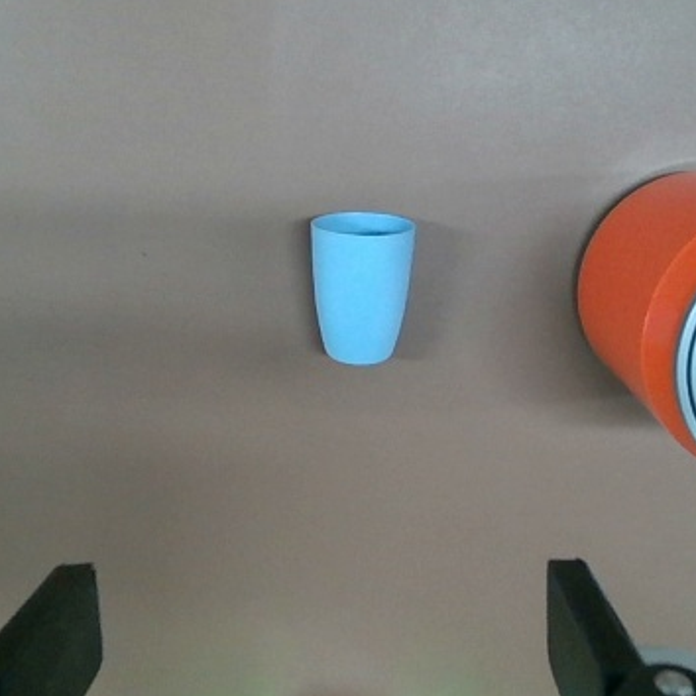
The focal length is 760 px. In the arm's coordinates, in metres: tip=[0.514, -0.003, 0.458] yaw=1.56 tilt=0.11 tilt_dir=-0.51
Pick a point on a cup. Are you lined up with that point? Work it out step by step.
Cup: at (362, 248)
Going straight down, the gripper lands at: (383, 260)
Error right in the picture ~ -0.015 m
Error up in the picture ~ 0.010 m
Picture right, in the arm's axes = (cos(yaw), sin(yaw)) = (cos(1.56), sin(1.56)) = (0.011, 1.000)
Picture up, in the arm's axes = (-sin(yaw), cos(yaw)) = (-1.000, 0.011)
Move = error right * picture right + error up * picture up = -0.015 * (0.011, 1.000) + 0.010 * (-1.000, 0.011) = (-0.010, -0.015) m
Target = tip + move = (0.514, -0.003) + (-0.010, -0.015) = (0.504, -0.018) m
Length of the move = sqrt((-0.010)**2 + (-0.015)**2) = 0.018 m
Lined up (within 0.02 m)? 0.018 < 0.02, so yes
